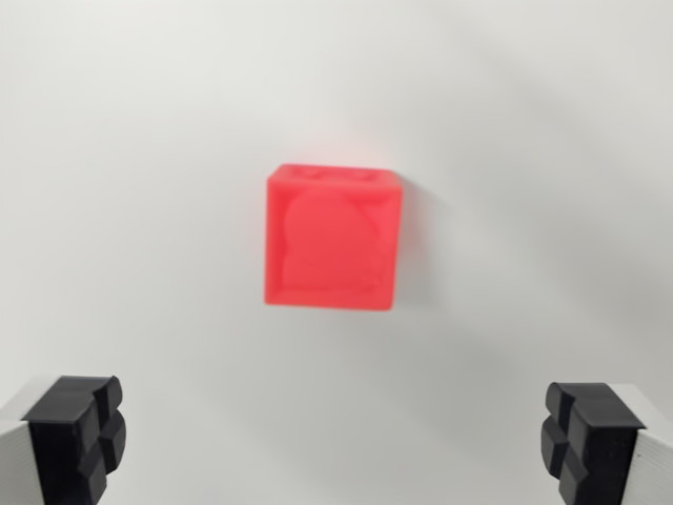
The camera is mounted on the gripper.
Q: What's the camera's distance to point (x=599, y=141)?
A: 25.9 cm
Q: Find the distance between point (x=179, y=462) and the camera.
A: 30.4 cm
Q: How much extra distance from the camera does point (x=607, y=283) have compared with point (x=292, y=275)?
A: 6.0 cm
